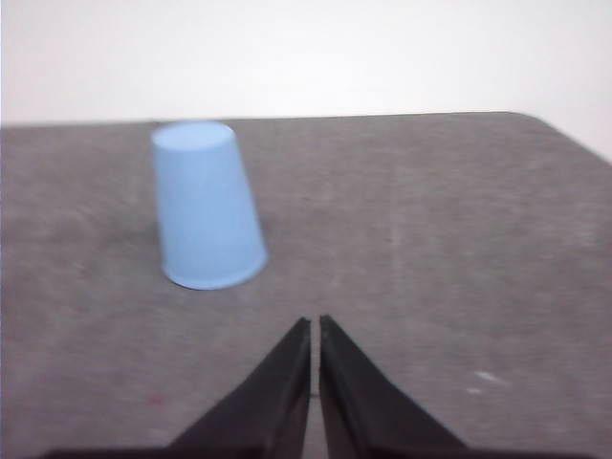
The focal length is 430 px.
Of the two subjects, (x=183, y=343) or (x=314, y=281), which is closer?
(x=183, y=343)

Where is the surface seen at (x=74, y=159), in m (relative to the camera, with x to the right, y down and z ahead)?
(-0.309, -0.089, 0.559)

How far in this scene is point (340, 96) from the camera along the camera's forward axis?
69.0 cm

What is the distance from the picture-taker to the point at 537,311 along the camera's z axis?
12.01 inches

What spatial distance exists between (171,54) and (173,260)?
43.9 cm

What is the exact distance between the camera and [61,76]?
2.165 ft

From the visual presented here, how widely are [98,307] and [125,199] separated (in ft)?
0.576

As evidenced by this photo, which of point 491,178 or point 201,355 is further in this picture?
point 491,178

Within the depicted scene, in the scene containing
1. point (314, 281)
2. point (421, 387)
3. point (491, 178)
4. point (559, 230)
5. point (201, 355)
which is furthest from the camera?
point (491, 178)

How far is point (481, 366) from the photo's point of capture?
264mm

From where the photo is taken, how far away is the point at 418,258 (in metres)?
0.360

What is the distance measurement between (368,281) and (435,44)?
0.471 m

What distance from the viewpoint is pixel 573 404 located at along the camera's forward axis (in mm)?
241

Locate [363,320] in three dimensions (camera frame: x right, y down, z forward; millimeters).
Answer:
(34, 64, 299)

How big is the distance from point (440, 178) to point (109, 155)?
422mm

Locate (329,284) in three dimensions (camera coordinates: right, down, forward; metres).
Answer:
(0.012, 0.043, 0.334)

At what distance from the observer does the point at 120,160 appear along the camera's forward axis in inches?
21.82

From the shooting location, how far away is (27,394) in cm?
25.2

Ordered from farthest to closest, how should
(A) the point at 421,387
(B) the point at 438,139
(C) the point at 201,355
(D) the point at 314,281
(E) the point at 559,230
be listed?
(B) the point at 438,139 → (E) the point at 559,230 → (D) the point at 314,281 → (C) the point at 201,355 → (A) the point at 421,387

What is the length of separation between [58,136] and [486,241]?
0.602 metres

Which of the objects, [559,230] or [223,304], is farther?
[559,230]

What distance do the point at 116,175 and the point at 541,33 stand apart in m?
0.632

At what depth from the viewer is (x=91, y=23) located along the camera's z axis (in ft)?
2.048
